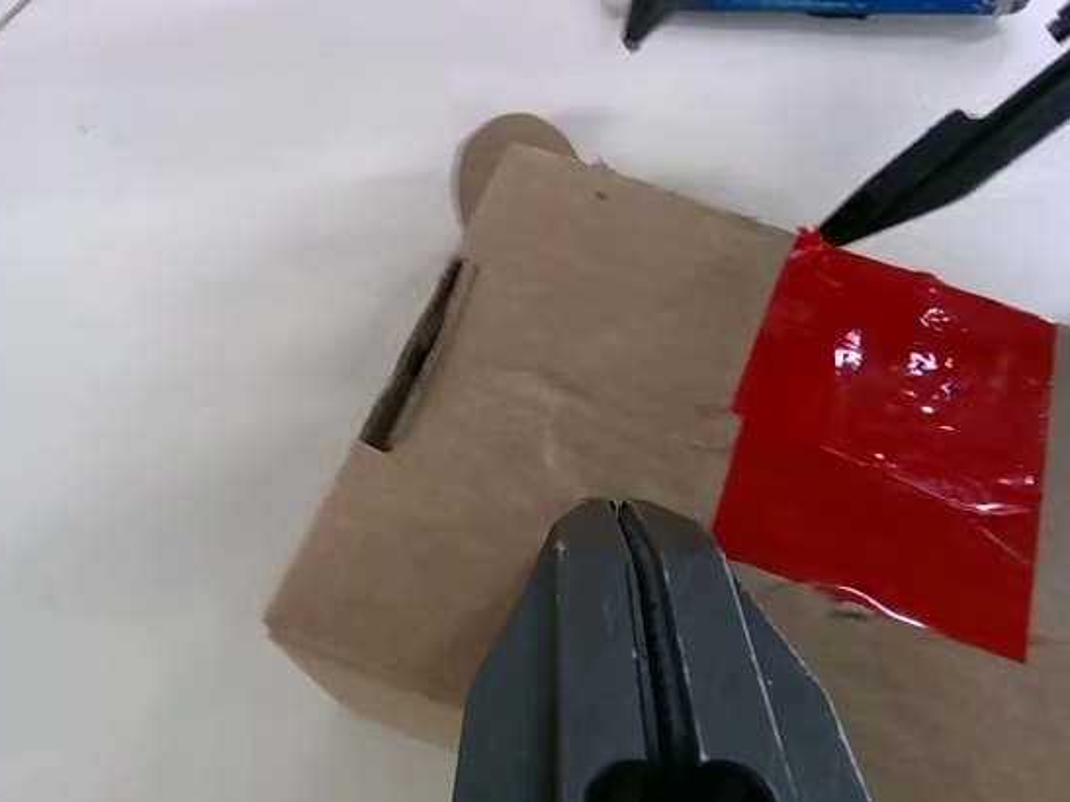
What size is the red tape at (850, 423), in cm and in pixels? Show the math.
Actual size ~ 4.6 cm
Edges: (742, 384), (1042, 493)
Size in pixels = sqrt((1042 - 742)**2 + (493 - 384)**2) = 319 px
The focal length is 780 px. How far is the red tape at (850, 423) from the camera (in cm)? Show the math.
Distance = focal length * actual size / size in pixels = 780 * 4.6 / 319 = 11.2 cm
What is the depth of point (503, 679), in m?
0.065
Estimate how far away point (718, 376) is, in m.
0.114
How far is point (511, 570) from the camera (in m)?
0.100
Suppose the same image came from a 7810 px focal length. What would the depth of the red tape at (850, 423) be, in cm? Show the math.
Distance = focal length * actual size / size in pixels = 7810 * 4.6 / 319 = 112.6 cm
